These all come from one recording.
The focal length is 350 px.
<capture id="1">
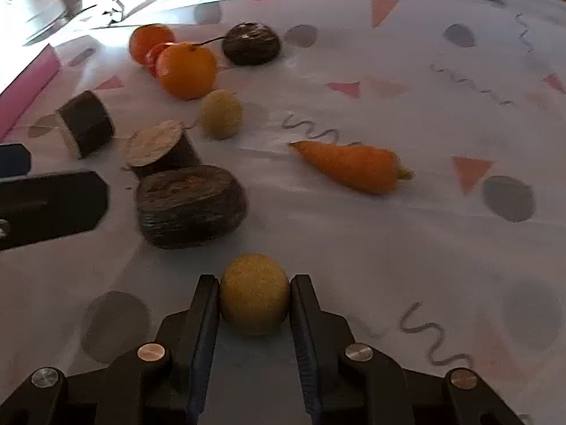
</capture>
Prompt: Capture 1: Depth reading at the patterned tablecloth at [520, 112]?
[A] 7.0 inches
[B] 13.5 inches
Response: A

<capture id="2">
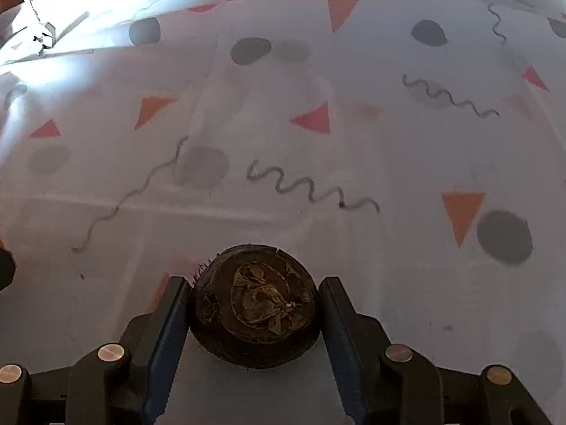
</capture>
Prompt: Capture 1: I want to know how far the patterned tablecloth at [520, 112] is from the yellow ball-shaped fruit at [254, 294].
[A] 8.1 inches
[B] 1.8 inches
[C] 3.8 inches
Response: A

